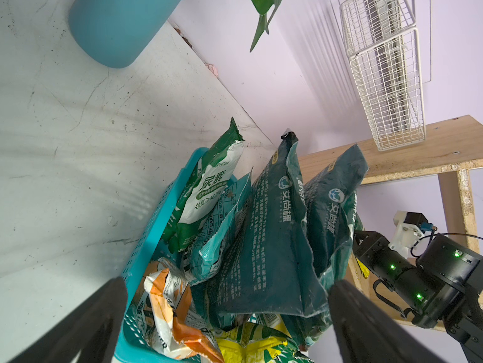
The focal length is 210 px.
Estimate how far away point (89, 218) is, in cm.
29.0
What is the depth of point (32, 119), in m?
0.26
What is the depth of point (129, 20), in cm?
27.2
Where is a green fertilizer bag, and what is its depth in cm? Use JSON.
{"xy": [226, 150], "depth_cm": 24.5}
